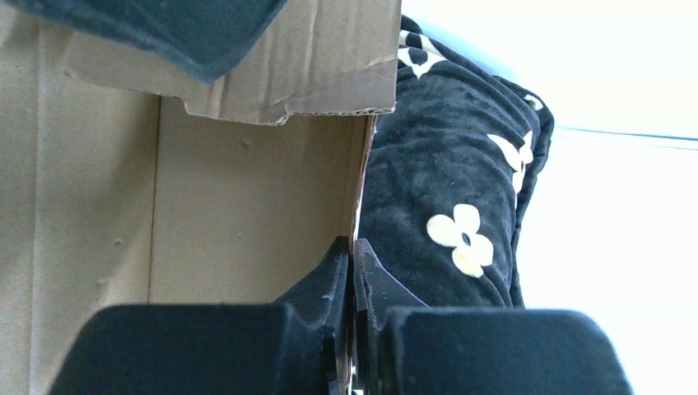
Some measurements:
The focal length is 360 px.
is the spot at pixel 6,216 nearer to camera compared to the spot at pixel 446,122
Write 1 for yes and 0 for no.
1
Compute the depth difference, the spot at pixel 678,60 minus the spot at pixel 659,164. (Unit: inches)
Approx. -4.8 inches.
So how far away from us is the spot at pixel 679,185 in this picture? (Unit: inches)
Approx. 25.6 inches.
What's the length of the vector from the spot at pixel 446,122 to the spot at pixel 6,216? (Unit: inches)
Approx. 19.9 inches.
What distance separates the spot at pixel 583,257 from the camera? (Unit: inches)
Approx. 25.6 inches.
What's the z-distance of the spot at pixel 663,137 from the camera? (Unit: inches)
Approx. 26.8 inches.
